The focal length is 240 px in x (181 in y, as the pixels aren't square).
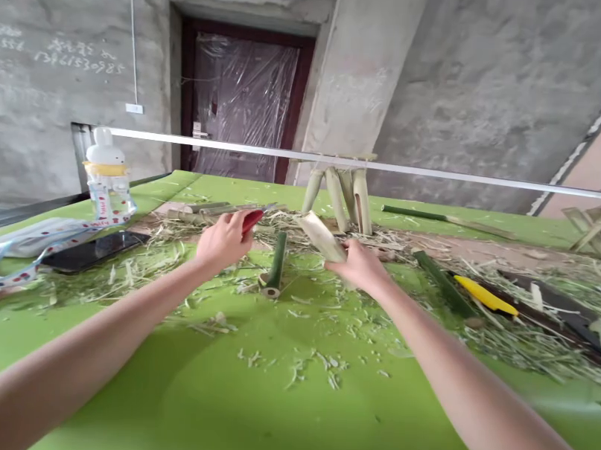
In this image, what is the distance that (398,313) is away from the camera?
30.3 cm

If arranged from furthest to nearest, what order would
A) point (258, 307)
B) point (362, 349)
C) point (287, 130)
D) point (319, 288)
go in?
point (287, 130) → point (319, 288) → point (258, 307) → point (362, 349)

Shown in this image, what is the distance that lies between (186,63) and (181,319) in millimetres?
2246

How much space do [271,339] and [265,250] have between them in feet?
0.830

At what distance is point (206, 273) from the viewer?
0.319 meters

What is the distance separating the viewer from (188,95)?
1.700 m

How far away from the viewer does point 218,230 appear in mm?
349

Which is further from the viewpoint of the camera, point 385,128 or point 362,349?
point 385,128

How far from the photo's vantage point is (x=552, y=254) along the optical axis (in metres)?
0.871

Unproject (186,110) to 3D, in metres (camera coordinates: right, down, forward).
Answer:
(-0.916, -1.227, 1.764)

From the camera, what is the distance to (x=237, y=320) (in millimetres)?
322

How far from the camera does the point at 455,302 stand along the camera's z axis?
17.71 inches

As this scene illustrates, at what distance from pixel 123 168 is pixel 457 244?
0.982 meters

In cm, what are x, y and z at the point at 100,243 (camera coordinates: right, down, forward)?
(-50.1, 6.1, 57.7)

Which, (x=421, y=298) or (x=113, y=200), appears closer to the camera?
(x=421, y=298)

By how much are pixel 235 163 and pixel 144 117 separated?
31.52 inches

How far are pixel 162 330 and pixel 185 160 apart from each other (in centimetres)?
222.5

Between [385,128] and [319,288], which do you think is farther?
[385,128]

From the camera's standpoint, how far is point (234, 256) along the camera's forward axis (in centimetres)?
34.1

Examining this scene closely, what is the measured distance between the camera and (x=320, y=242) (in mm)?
425

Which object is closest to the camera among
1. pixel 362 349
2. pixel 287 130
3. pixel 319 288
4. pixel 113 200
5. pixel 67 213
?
pixel 362 349

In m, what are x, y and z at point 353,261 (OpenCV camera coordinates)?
(0.078, 0.071, 0.366)

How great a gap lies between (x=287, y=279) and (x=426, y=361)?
0.741 feet
